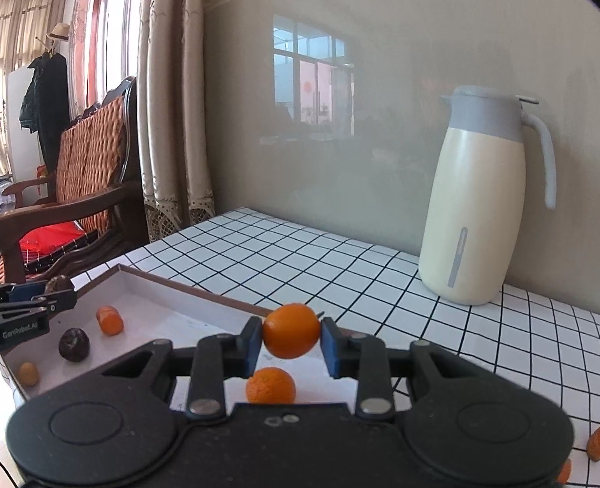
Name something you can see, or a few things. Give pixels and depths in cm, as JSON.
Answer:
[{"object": "small orange", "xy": [292, 336], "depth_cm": 12.5}, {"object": "cream thermos jug", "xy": [478, 207], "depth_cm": 28.5}]

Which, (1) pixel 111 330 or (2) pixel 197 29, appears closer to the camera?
(1) pixel 111 330

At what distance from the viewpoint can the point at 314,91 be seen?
1.586 feet

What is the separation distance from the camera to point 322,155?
0.520 metres

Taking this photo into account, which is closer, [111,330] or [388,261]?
[111,330]

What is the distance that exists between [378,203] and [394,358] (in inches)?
16.75

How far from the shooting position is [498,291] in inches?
13.90

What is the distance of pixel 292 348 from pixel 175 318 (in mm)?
235

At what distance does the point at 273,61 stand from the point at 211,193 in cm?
35.6

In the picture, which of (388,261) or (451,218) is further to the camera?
(388,261)

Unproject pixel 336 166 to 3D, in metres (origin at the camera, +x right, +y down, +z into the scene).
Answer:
(0.067, -0.140, 0.512)

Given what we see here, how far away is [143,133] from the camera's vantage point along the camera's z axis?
0.600m

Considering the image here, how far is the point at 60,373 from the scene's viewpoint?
8.13 inches

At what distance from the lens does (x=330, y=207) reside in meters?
0.548

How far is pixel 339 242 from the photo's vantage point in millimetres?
504

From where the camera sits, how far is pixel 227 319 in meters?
0.287

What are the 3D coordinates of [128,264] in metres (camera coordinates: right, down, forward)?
(-0.285, 0.032, 0.424)

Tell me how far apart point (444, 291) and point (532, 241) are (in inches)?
7.08
